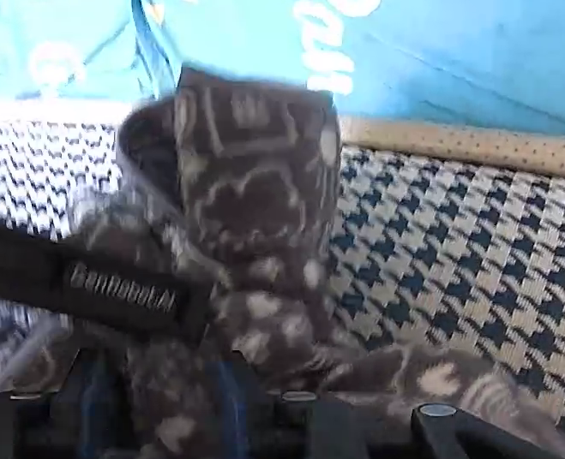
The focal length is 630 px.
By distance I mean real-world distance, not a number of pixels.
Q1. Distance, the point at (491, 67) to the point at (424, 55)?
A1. ~4.9 centimetres.

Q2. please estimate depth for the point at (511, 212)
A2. ~36.3 centimetres.

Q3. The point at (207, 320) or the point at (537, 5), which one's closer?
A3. The point at (207, 320).

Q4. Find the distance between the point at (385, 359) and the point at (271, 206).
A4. ~6.7 centimetres.

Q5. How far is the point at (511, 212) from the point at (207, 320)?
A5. ~23.1 centimetres.

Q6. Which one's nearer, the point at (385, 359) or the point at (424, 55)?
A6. The point at (385, 359).

